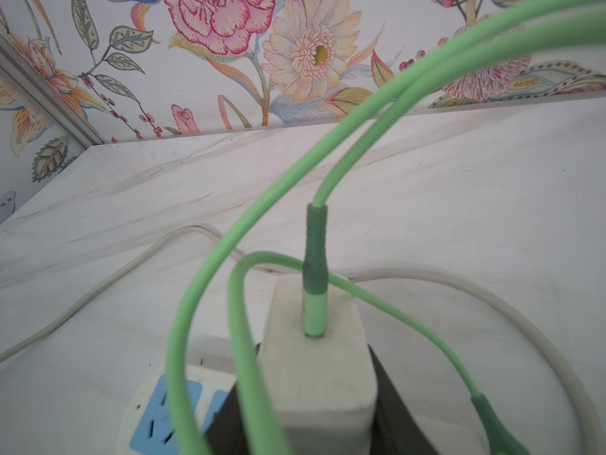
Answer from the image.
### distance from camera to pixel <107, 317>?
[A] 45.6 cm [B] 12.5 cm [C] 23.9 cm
C

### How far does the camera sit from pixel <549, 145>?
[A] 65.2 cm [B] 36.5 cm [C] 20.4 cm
C

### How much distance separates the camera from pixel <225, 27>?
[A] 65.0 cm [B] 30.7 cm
B

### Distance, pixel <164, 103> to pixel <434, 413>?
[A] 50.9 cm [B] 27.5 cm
A

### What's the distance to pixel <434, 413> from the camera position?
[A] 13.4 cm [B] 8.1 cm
A

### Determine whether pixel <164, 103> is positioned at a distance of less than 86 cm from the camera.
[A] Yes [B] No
A

